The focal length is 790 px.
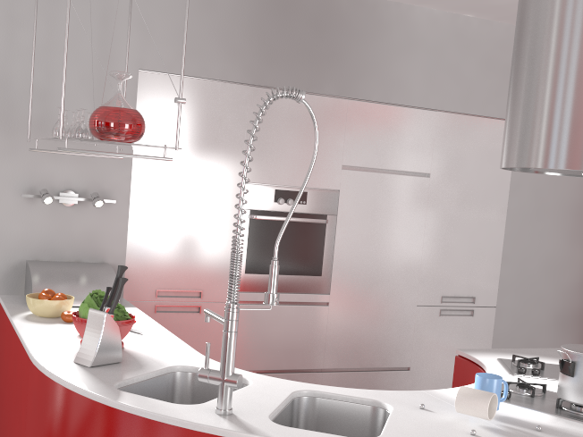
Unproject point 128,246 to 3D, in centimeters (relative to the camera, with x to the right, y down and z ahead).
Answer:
(-83, 14, 401)

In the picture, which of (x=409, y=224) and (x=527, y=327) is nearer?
(x=409, y=224)

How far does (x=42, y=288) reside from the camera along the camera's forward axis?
3566mm

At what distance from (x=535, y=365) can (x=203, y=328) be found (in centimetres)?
178

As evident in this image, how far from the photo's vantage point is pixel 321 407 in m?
2.52

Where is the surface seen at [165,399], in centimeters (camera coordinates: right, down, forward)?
(-43, 61, 265)

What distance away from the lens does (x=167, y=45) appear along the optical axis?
402 cm

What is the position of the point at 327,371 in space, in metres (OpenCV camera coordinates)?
(0.21, 0.89, 4.59)

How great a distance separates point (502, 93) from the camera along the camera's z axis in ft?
16.2

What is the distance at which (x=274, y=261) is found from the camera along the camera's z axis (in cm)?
221

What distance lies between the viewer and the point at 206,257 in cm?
420

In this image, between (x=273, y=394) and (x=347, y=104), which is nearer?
(x=273, y=394)

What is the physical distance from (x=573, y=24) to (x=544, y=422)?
4.11 feet

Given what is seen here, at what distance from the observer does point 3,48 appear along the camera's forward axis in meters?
3.69

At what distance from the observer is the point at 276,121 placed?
170 inches

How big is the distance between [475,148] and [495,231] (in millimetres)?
539

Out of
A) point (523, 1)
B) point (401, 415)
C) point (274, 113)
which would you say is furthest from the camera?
point (274, 113)

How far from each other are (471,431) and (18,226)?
2.46 metres

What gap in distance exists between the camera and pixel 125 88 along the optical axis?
375cm

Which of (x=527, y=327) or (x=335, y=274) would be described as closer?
(x=335, y=274)

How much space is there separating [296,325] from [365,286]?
485 mm

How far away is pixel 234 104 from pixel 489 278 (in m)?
2.00

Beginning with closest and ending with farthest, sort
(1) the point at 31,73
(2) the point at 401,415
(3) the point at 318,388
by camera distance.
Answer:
(2) the point at 401,415
(3) the point at 318,388
(1) the point at 31,73
